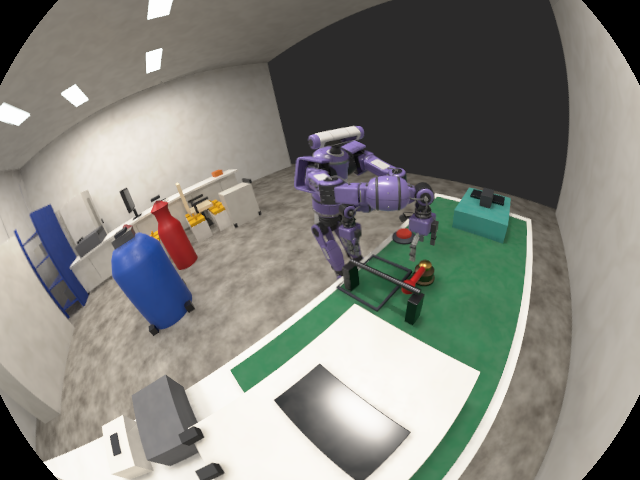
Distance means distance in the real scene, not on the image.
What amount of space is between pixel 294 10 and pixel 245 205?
14.526 feet

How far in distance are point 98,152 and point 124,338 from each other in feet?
17.865

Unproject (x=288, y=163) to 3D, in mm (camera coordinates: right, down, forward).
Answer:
(-1228, -2982, 7927)

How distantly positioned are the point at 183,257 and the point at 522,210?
590.5cm

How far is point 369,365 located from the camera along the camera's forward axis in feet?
1.475

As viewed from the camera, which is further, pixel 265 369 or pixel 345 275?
pixel 345 275

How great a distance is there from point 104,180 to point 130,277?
5.167 m

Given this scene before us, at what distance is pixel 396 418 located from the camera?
32.1cm

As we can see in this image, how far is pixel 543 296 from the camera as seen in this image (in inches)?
50.69

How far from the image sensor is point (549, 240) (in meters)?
1.833

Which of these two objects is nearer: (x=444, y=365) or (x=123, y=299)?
(x=444, y=365)

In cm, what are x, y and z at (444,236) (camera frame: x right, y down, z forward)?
(74.6, -2.1, 113.5)

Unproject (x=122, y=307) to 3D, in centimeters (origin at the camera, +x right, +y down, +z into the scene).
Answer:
(-335.0, 114.5, 240.1)

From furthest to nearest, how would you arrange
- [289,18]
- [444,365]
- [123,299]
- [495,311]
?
[289,18]
[123,299]
[495,311]
[444,365]

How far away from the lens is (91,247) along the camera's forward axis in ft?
9.320

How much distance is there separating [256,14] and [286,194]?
4333 mm

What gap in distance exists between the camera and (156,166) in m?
4.796

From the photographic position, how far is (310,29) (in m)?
3.682

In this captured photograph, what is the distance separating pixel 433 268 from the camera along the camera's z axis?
86.7 cm

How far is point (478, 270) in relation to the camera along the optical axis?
0.850m

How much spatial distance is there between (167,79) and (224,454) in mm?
7614

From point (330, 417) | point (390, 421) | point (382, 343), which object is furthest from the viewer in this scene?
point (382, 343)

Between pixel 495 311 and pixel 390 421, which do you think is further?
pixel 495 311
